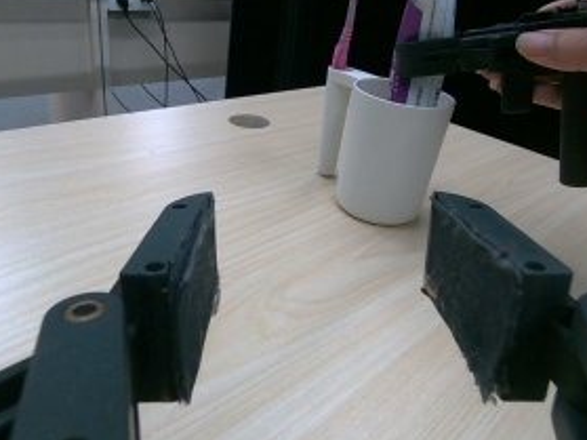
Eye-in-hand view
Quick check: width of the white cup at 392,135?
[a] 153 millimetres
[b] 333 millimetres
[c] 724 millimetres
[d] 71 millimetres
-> d
